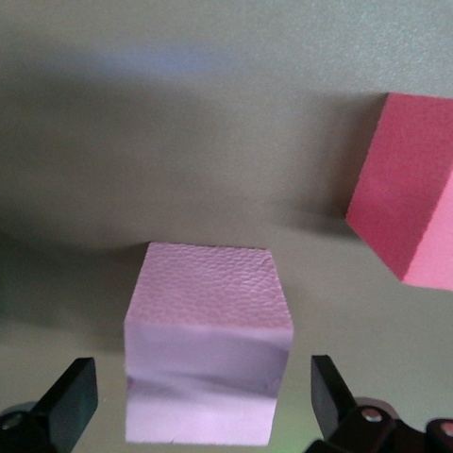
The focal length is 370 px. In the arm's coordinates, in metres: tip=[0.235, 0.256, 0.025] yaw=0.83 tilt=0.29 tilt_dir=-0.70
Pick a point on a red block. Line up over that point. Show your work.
Red block: pixel (444, 218)
Going straight down, the gripper lands at: (204, 360)
Offset right in the picture ≈ 0.076 m
Offset up in the picture ≈ 0.079 m
Picture right, in the arm's axes = (cos(yaw), sin(yaw)) = (cos(0.83), sin(0.83)) = (0.675, 0.738)
Picture up, in the arm's axes = (-sin(yaw), cos(yaw)) = (-0.738, 0.675)
Move = offset right × picture right + offset up × picture up = 0.076 × (0.675, 0.738) + 0.079 × (-0.738, 0.675) = (-0.007, 0.109) m
New position = tip + move = (0.235, 0.256) + (-0.007, 0.109) = (0.228, 0.365) m
Distance to move = √((-0.007)² + 0.109²) = 0.109 m
Already lined up (within 0.02 m)? 0.109 ≥ 0.02, so no
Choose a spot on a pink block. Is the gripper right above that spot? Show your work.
Pink block: pixel (206, 377)
Going straight down, the gripper lands at: (204, 360)
Offset right in the picture ≈ 0.002 m
Offset up in the picture ≈ 0.022 m, ignoring height (the point only appears below the landing spot because of the viewpoint)
Picture right, in the arm's axes = (cos(yaw), sin(yaw)) = (cos(0.83), sin(0.83)) = (0.675, 0.738)
Picture up, in the arm's axes = (-sin(yaw), cos(yaw)) = (-0.738, 0.675)
Move = offset right × picture right + offset up × picture up = 0.002 × (0.675, 0.738) + 0.022 × (-0.738, 0.675) = (-0.015, 0.016) m
New position = tip + move = (0.235, 0.256) + (-0.015, 0.016) = (0.220, 0.272) m
Distance to move = √((-0.015)² + 0.016²) = 0.022 m
Lined up (within 0.02 m)? 0.022 ≥ 0.02, so no
